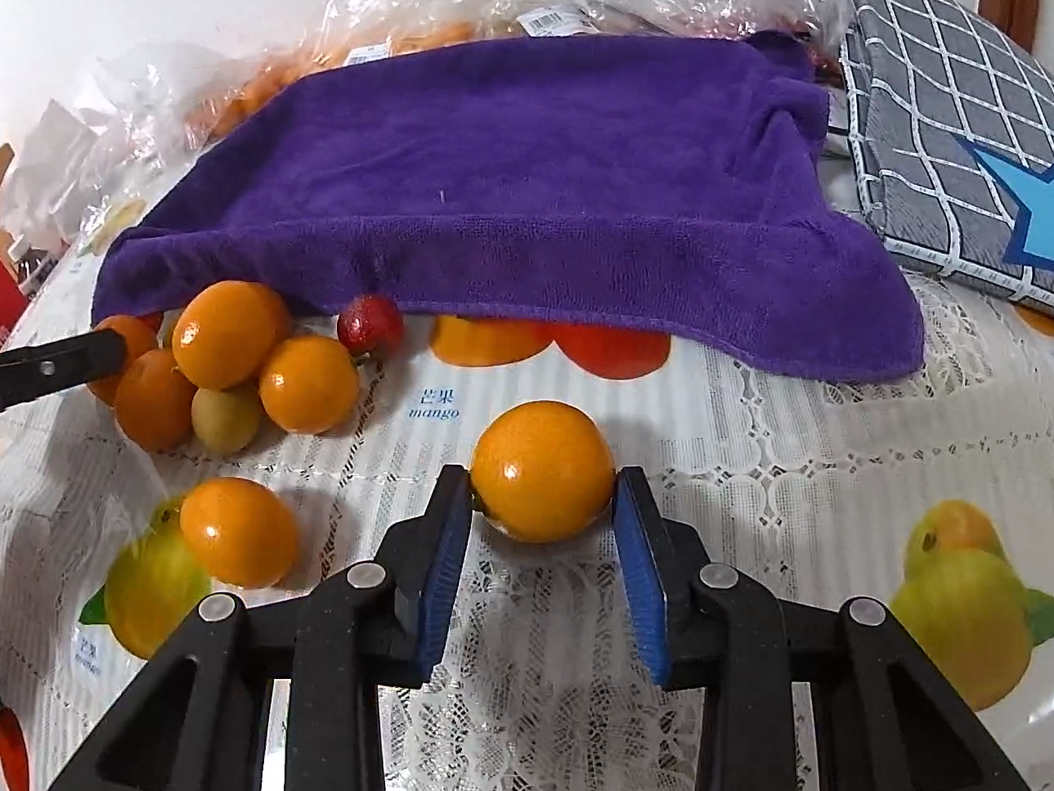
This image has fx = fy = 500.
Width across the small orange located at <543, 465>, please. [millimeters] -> Somewhere near 31 mm.
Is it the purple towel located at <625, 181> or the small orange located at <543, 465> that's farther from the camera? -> That's the purple towel.
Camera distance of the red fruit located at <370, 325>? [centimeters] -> The camera is 15.8 cm from the red fruit located at <370, 325>.
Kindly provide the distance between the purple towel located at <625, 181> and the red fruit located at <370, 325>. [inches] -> About 5.0 in.
